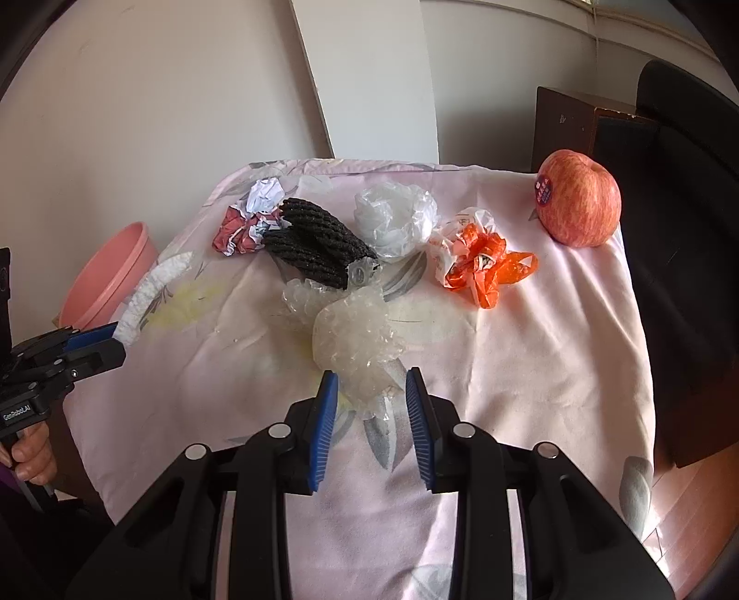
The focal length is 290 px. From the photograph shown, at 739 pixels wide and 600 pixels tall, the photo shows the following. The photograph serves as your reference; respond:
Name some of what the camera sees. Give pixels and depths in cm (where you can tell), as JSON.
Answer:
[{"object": "white plastic bag", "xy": [397, 217], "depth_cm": 18.0}, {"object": "black foam net", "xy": [314, 245]}, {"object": "clear crumpled plastic wrap", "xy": [356, 342]}, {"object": "red apple", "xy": [580, 203], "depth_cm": 15.5}, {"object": "floral pink cloth", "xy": [531, 369], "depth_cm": 14.2}]

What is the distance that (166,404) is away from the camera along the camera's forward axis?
0.546 feet

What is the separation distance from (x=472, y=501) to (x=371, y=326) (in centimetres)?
9.6

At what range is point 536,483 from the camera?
5.7 cm

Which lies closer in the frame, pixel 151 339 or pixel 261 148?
pixel 151 339

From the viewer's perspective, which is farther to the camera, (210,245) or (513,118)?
(513,118)

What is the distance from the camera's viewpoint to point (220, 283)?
242mm

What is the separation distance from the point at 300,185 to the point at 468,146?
870mm

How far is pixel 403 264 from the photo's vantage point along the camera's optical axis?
8.41 inches

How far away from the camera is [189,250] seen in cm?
29.1

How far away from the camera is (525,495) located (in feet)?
0.20

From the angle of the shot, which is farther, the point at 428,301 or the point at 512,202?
the point at 512,202

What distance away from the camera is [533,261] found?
0.16m

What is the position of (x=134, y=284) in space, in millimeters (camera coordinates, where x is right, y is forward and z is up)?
(-301, 271, 25)

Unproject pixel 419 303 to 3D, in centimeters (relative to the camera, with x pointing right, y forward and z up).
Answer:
(3.3, 18.9, 0.0)

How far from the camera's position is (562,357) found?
0.14 meters

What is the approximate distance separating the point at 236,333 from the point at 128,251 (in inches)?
15.47

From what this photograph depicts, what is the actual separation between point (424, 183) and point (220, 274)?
22.4 centimetres
